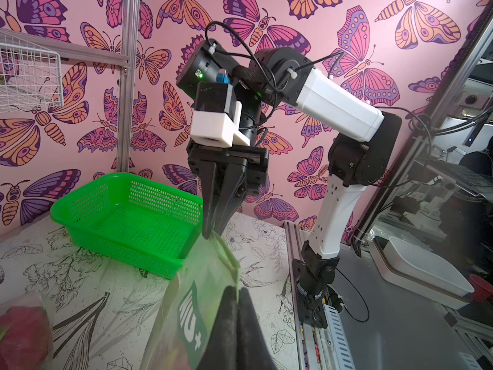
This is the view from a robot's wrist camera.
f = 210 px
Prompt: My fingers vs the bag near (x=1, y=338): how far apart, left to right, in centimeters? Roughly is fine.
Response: Estimate: 30cm to the left.

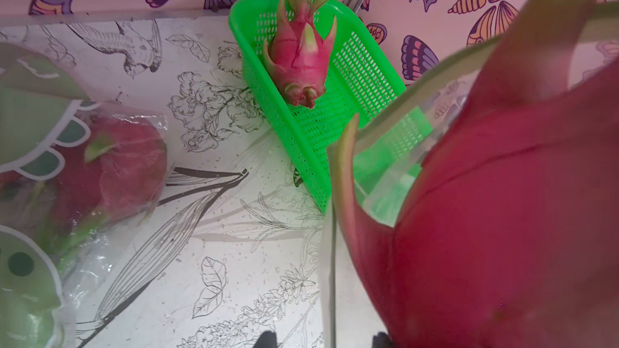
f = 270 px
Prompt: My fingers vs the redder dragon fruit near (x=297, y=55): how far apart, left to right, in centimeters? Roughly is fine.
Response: Estimate: 4cm to the left.

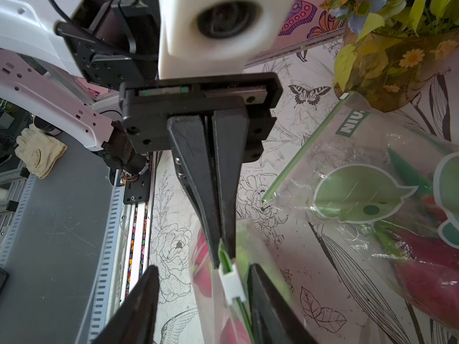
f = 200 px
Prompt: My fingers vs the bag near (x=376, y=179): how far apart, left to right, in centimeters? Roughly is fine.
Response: Estimate: 25cm to the right.

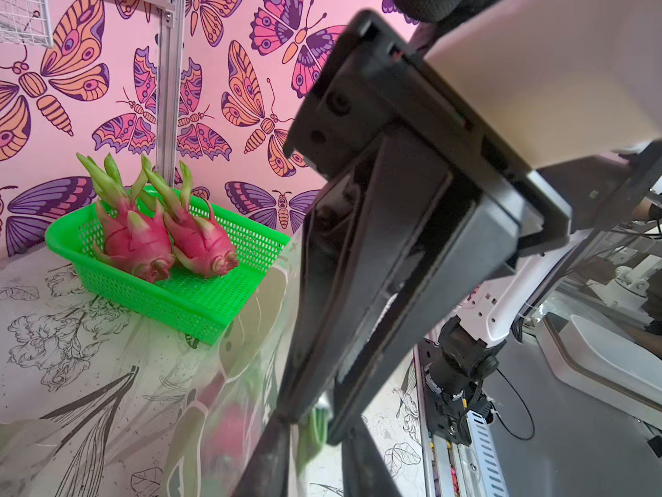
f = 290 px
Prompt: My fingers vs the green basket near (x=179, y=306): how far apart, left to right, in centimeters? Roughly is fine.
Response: Estimate: 19cm to the left.

